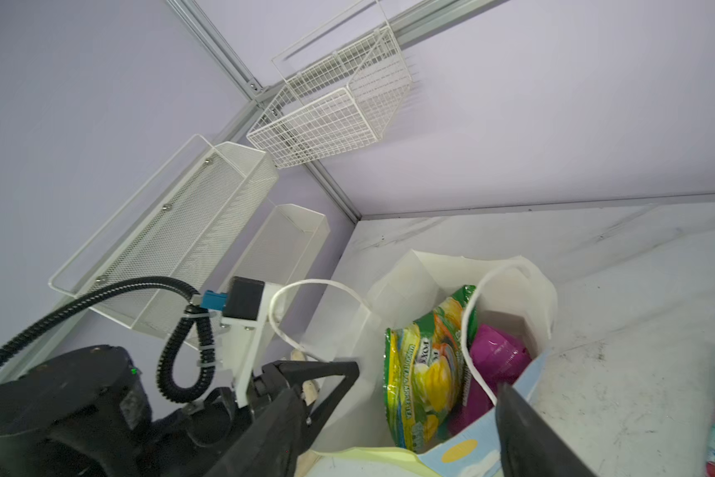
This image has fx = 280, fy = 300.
For the next grasp on the green packet seen at 423,367, shift left or shift right? Format: JSON
=> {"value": "right"}
How much further along its pointing direction must the tool tip go to reach the level of the green packet seen at 423,367 in cm? No need to be exact. Format: JSON
=> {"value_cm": 14}
